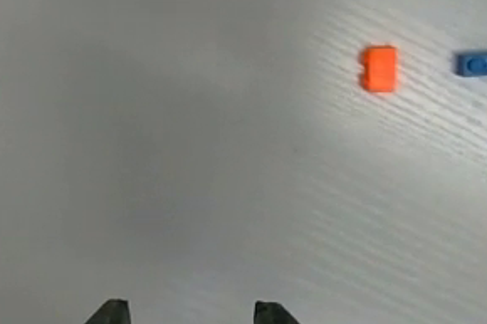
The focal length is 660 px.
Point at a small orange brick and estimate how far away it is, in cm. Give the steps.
Position in the image: (378, 59)
Edge pixels: (379, 47), (379, 91)
Span in the image = 91 - 47 = 44 px
True span: about 1.5 cm
Distance = focal length * true span / span in the image = 660 * 1.5 / 44 = 22.5 cm
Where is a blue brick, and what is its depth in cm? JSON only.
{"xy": [479, 62], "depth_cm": 23.5}
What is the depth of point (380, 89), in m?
0.240
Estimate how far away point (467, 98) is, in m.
0.242
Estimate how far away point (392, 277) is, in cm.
26.4
